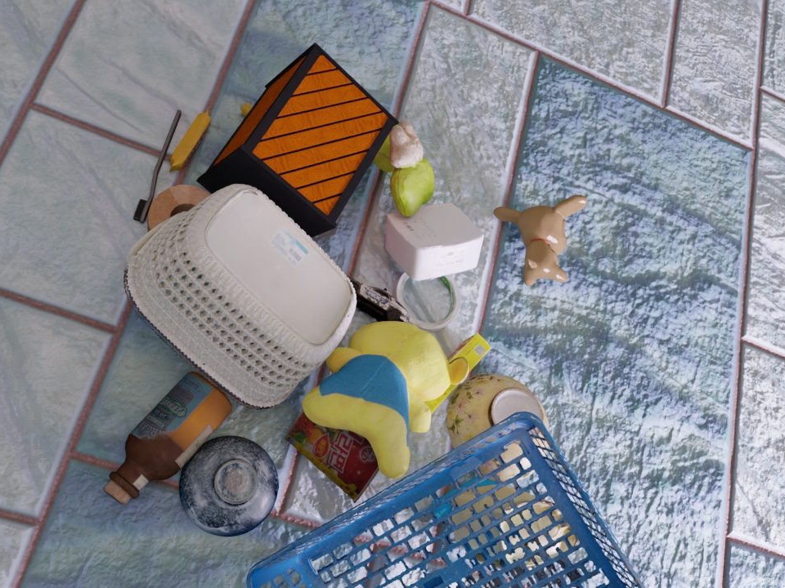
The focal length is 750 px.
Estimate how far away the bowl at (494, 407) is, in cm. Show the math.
Edge pixels: (445, 419), (548, 419)
Real size ≈ 13.1 cm
Size in the image = 548 - 445 = 103 px
Depth = focal length × real size / size in the image = 750 × 13.1 / 103 = 95.4 cm
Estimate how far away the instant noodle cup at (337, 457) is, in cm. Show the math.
Edge pixels: (299, 415), (370, 480)
Real size ≈ 11.4 cm
Size in the image = √((370 - 299)² + (480 - 415)²) = 96 px
Depth = focal length × real size / size in the image = 750 × 11.4 / 96 = 89.1 cm
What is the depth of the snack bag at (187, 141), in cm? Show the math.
Edge pixels: (208, 113), (170, 171)
Real size ≈ 8.9 cm
Size in the image = √((208 - 170)² + (171 - 113)²) = 69 px
Depth = focal length × real size / size in the image = 750 × 8.9 / 69 = 96.7 cm
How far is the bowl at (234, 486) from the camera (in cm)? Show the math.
Edge pixels: (228, 435), (228, 536)
Real size ≈ 11.4 cm
Size in the image = 536 - 435 = 101 px
Depth = focal length × real size / size in the image = 750 × 11.4 / 101 = 84.7 cm
